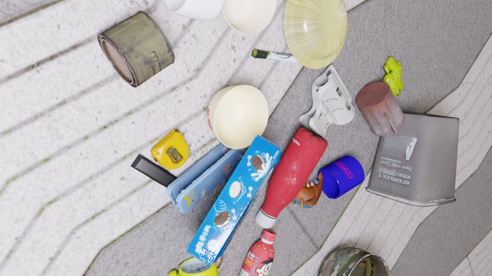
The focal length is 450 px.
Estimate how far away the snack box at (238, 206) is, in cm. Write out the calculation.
Edge pixels: (271, 141), (197, 259)
True size across the line of sight ≈ 26.4 cm
Size in pixels = √((271 - 197)² + (259 - 141)²) = 139 px
Depth = focal length × true size / size in pixels = 450 × 26.4 / 139 = 85.5 cm
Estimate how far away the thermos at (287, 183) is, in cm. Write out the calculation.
Edge pixels: (315, 133), (260, 226)
True size across the line of sight ≈ 23.6 cm
Size in pixels = √((315 - 260)² + (226 - 133)²) = 108 px
Depth = focal length × true size / size in pixels = 450 × 23.6 / 108 = 98.3 cm
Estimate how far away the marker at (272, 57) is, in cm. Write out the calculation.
Edge pixels: (251, 54), (297, 60)
True size across the line of sight ≈ 9.4 cm
Size in pixels = √((297 - 251)² + (60 - 54)²) = 46 px
Depth = focal length × true size / size in pixels = 450 × 9.4 / 46 = 92.0 cm
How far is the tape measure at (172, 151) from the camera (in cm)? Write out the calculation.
Edge pixels: (154, 160), (183, 136)
True size across the line of sight ≈ 6.8 cm
Size in pixels = √((183 - 154)² + (160 - 136)²) = 38 px
Depth = focal length × true size / size in pixels = 450 × 6.8 / 38 = 80.5 cm
